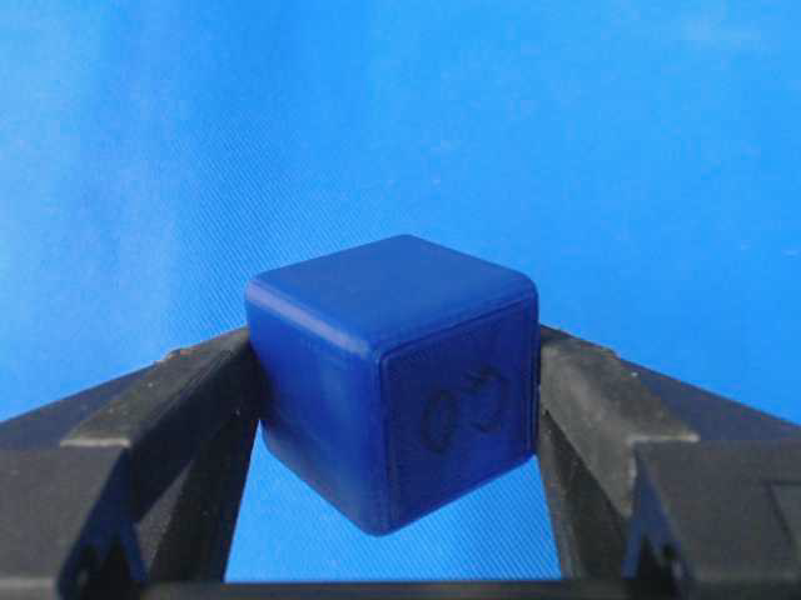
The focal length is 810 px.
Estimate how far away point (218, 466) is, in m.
0.13
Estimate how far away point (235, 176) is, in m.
0.25
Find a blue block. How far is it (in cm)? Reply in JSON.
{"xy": [396, 344], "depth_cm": 12.1}
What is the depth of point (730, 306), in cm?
24.0
